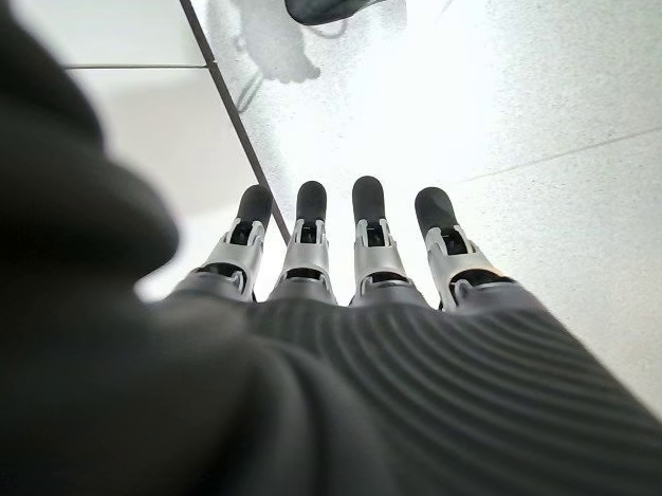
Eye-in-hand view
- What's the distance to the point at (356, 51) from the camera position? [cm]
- Depth: 40.0 cm.
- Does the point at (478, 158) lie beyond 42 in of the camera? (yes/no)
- No
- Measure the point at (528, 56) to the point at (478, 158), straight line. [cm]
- Estimated: 12.2 cm.
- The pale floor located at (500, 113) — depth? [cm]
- That's 42.2 cm.
